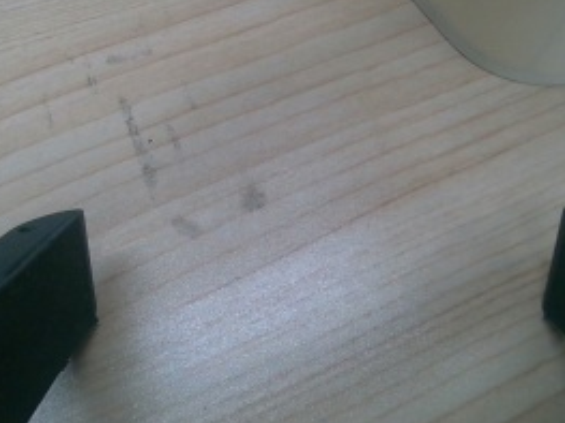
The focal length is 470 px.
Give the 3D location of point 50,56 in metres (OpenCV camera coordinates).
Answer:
(-0.074, -0.049, 0.144)

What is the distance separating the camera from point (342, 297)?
0.118 meters

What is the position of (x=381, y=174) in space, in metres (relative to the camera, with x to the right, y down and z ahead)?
(0.028, -0.010, 0.133)

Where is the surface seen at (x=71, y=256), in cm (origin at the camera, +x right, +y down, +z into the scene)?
(-3.8, 0.8, 8.3)

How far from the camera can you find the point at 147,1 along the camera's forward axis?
155 mm

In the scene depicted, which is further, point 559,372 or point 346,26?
point 346,26

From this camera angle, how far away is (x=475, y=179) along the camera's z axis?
0.134 metres

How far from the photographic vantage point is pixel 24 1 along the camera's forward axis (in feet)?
0.498

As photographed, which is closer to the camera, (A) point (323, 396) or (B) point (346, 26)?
(A) point (323, 396)

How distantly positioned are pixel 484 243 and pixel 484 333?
24 mm

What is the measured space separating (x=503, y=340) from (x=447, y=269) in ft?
0.069

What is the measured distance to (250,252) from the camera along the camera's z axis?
12.1 cm

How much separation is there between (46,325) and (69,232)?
0.016 m

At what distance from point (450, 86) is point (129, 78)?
3.95 inches

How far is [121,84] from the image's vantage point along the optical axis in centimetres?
14.0

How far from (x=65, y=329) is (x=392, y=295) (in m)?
0.076

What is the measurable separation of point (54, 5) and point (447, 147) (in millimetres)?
136

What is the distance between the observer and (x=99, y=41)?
0.147 m

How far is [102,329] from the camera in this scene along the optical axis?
0.112m

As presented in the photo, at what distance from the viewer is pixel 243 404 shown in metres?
0.107

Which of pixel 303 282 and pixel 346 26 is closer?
pixel 303 282
